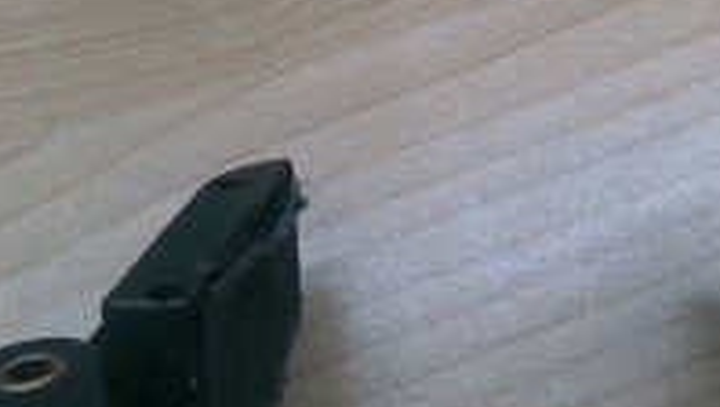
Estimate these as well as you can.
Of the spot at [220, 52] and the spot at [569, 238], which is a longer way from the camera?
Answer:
the spot at [220, 52]
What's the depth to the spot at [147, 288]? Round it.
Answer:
It's 7 cm away.
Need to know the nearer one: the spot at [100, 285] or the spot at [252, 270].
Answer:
Going with the spot at [252, 270].
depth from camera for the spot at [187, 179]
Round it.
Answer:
12 cm, roughly.
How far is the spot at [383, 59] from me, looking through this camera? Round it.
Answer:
Close to 13 cm.
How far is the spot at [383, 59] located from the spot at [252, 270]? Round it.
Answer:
About 6 cm.
